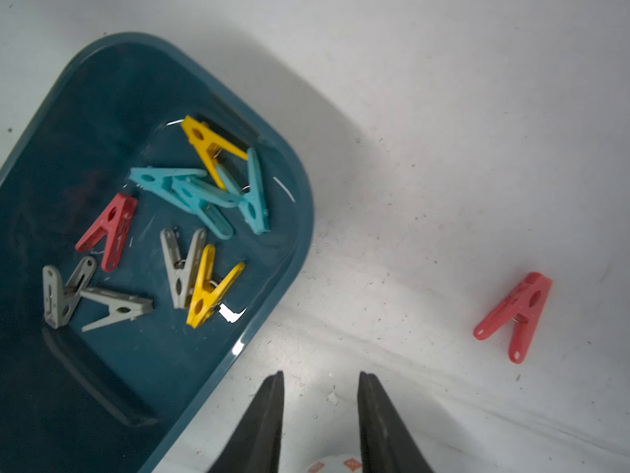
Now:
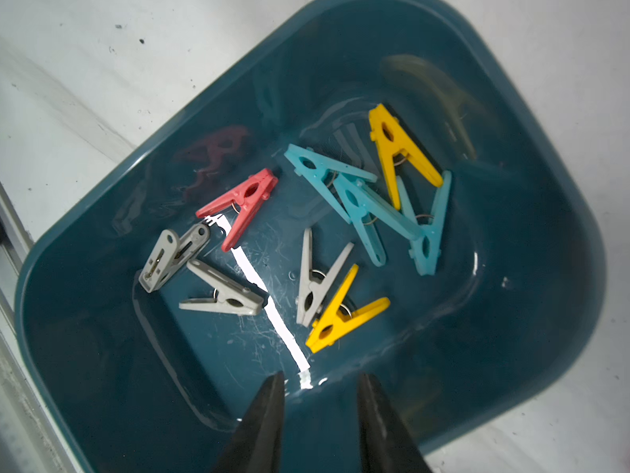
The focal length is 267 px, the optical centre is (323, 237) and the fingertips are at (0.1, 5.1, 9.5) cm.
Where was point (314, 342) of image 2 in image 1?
[192, 318]
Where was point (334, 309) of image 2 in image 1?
[199, 285]
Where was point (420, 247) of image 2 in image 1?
[248, 212]
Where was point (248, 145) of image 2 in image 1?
[101, 179]
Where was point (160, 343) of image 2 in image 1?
[82, 373]
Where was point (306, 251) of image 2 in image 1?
[166, 248]
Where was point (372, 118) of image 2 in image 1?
[185, 128]
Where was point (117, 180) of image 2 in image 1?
out of view
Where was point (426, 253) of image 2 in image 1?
[254, 215]
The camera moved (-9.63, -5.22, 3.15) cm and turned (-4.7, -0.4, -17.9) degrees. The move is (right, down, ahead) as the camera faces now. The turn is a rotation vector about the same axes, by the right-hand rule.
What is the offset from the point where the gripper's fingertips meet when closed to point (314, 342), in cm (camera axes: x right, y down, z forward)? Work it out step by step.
Match in image 1: (192, 318)
Lens distortion: small
Corrected for the turn = (192, 318) rotated by (4.7, 0.4, 17.9) degrees = (181, 252)
Disparity in x = 181 − 314 = -133 px
Pixels from centre = 181 − 323 = -142 px
Depth = (focal length × move right − pixels from centre × move ahead) / disparity = (267 × (-9.63) − (-142) × 3.15) / (-133) = (-2571.21 − (-447.3)) / (-133) = -2123.91 / (-133) = 16.0 cm
Right of the camera ≈ -0.6 cm
Down from the camera ≈ 5.8 cm
From the fingertips = (right, down, depth) − fingertips = (-0.6, 5.8, 16.0) − (0.1, 5.1, 9.5) = (-0.7, 0.7, 6.5) cm
If I closed now, would that point be between the fingertips? no
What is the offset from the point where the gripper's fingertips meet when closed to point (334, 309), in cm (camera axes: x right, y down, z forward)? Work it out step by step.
Match in image 1: (199, 285)
Lens distortion: small
Corrected for the turn = (199, 285) rotated by (4.7, 0.4, 17.9) degrees = (197, 223)
Disparity in x = 197 − 334 = -137 px
Pixels from centre = 197 − 323 = -126 px
Depth = (focal length × move right − pixels from centre × move ahead) / disparity = (267 × (-9.63) − (-126) × 3.15) / (-137) = (-2571.21 − (-396.9)) / (-137) = -2174.31 / (-137) = 15.9 cm
Right of the camera ≈ 0.6 cm
Down from the camera ≈ 4.0 cm
From the fingertips = (right, down, depth) − fingertips = (0.6, 4.0, 15.9) − (0.1, 5.1, 9.5) = (0.5, -1.1, 6.4) cm
If I closed now, would that point be between the fingertips? no
